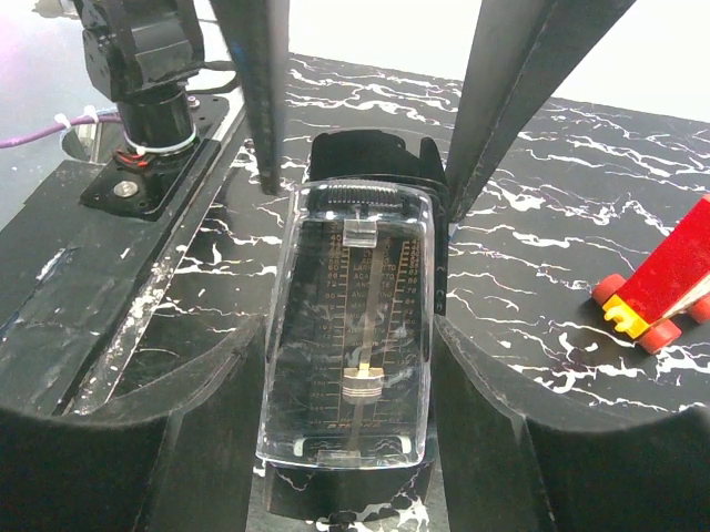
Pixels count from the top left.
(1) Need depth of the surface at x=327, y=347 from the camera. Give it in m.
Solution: Looks like 0.13 meters.
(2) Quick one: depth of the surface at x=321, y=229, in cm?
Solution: Estimated at 11 centimeters.
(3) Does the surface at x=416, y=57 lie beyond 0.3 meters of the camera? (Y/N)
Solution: Y.
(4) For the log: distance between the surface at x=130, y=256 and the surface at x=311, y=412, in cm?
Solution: Somewhere around 28 centimeters.
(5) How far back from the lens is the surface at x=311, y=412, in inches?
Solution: Close to 5 inches.
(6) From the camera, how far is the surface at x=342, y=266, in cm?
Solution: Roughly 11 centimeters.
